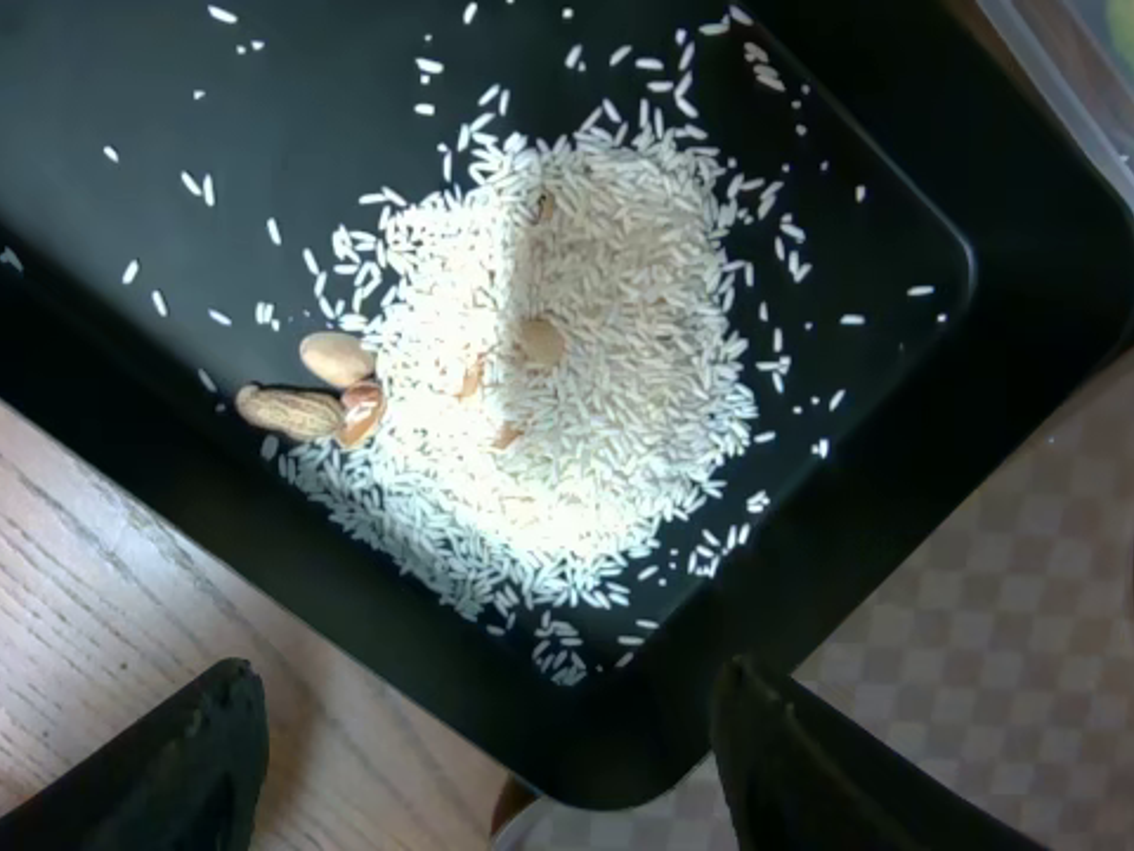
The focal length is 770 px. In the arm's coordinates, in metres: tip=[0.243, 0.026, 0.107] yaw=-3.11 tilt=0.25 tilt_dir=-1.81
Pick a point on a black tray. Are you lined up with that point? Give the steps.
Black tray: at (993, 216)
Spot straight below the gripper: (451, 462)
Gap right in the picture ≈ 0.134 m
Gap up in the picture ≈ 0.065 m
Picture right, in the arm's axes = (cos(yaw), sin(yaw)) = (cos(-3.11), sin(-3.11)) = (-1.000, -0.032)
Picture up, in the arm's axes = (-sin(yaw), cos(yaw)) = (0.032, -1.000)
Move = gap right · picture right + gap up · picture up = 0.134 · (-1.000, -0.032) + 0.065 · (0.032, -1.000) = (-0.132, -0.069) m
Target = tip + move = (0.243, 0.026) + (-0.132, -0.069) = (0.111, -0.043) m
Length of the move = √((-0.132)² + (-0.069)²) = 0.149 m
Lined up (within 0.02 m)? 0.149 ≥ 0.02, so no
